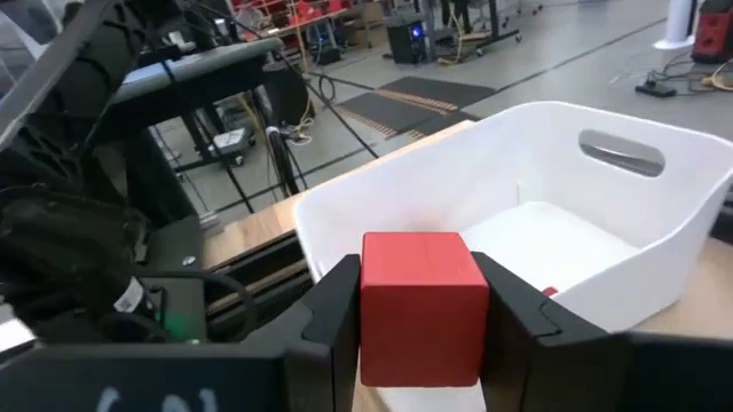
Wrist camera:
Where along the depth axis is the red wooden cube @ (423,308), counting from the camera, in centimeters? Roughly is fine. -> roughly 8 cm
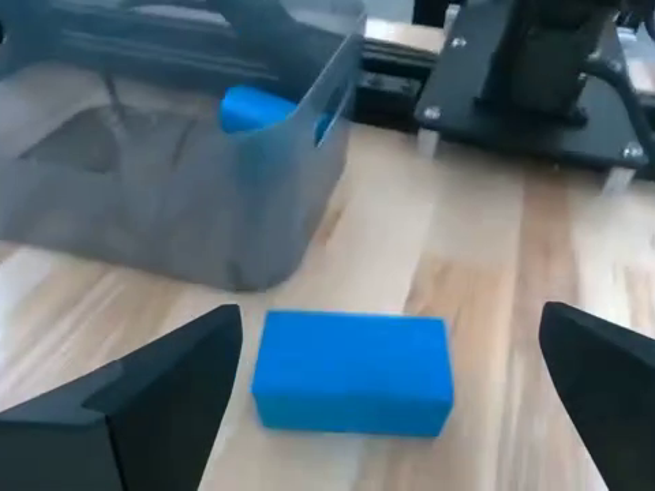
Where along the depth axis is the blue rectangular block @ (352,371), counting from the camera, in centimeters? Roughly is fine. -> roughly 13 cm
